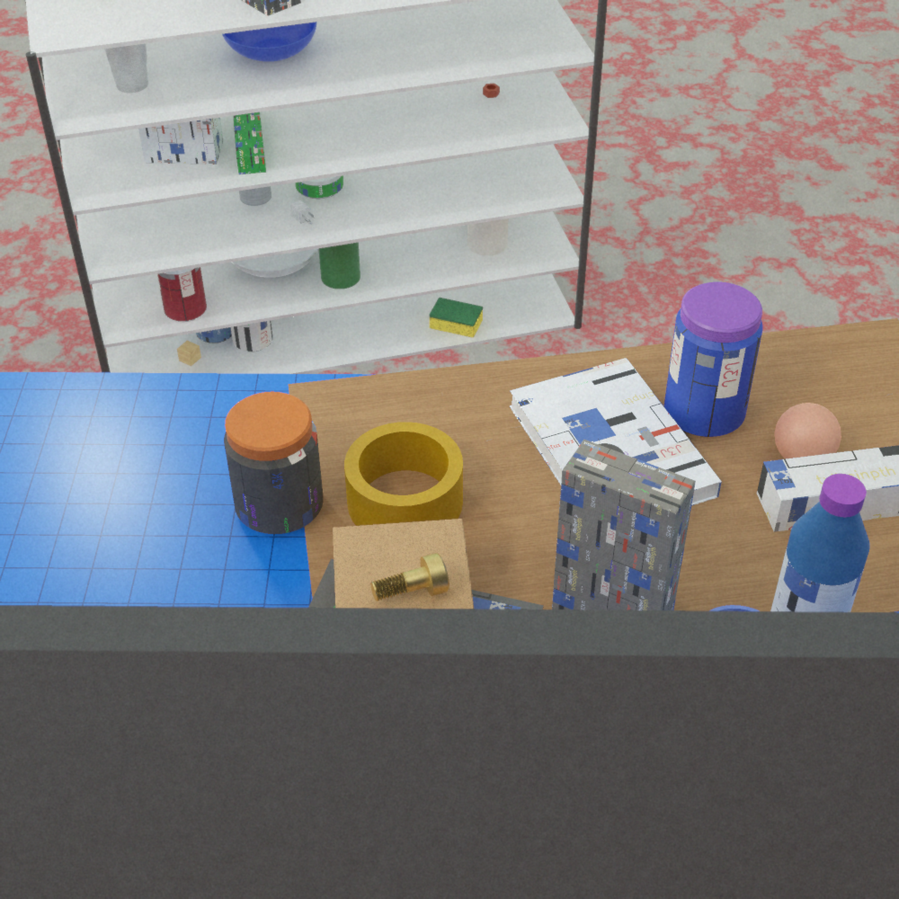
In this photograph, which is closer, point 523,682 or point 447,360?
point 523,682

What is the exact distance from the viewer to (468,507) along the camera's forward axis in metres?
1.200

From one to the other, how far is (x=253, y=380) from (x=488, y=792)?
2.712ft

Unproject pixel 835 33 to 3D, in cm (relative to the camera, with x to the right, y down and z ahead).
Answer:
(94.7, -101.9, 340.8)

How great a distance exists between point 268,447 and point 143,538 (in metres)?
0.156

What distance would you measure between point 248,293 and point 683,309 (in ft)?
4.565

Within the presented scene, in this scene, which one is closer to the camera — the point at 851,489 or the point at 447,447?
the point at 851,489

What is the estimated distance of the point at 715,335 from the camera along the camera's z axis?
46.26 inches

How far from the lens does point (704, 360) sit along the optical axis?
119.3 cm

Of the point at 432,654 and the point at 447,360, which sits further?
the point at 447,360

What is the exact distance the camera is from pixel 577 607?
1.060 m

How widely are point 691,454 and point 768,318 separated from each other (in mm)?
1483

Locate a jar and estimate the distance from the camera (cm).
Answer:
(273,462), 111.7 cm

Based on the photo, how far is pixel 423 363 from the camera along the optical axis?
2538mm

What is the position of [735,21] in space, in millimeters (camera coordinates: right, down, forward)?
(712, -1065, 3456)

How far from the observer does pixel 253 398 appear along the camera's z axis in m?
1.147

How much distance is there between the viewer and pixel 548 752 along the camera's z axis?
20.58 inches

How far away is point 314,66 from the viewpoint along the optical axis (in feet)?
7.272
